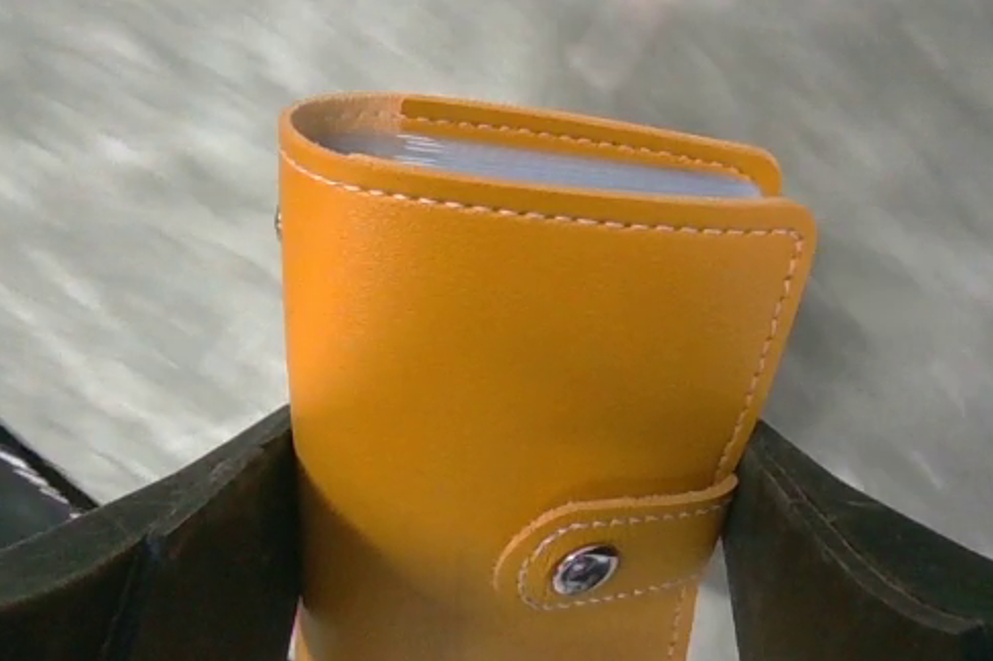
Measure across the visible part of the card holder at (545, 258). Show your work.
Actual span: about 6.2 cm
Opposite edges: (296, 440), (750, 431)
Span in pixels = sqrt((750 - 296)^2 + (440 - 431)^2) = 454 px
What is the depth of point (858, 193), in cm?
15.2
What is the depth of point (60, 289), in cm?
21.8
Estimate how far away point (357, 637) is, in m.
0.129
